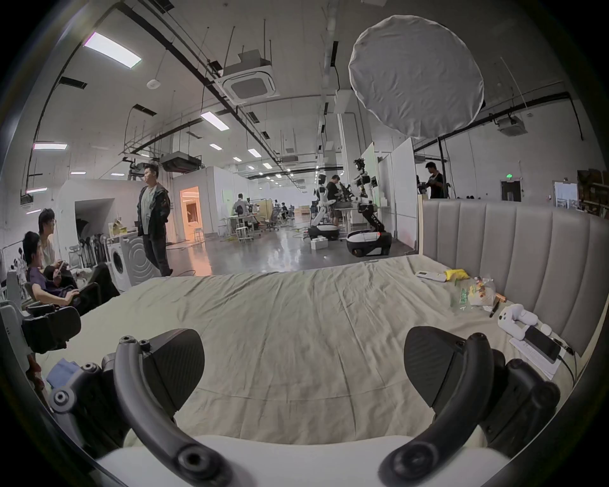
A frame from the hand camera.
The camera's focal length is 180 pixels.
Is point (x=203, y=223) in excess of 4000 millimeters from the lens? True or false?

true

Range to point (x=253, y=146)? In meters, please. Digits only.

6.695

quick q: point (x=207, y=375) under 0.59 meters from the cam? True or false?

true

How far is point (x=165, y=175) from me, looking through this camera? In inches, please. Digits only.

222.9

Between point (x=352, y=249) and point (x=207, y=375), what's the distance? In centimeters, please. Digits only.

263.3

